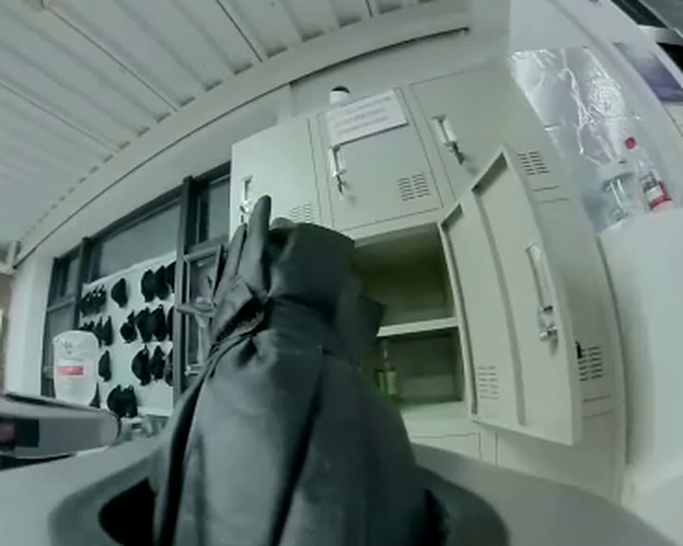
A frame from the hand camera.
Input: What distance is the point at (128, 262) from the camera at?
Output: 213 cm.
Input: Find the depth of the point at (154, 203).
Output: 216 cm.
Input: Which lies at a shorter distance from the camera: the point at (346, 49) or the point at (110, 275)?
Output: The point at (346, 49).
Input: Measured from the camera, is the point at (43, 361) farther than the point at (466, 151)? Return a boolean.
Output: True
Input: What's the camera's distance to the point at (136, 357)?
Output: 165 cm.
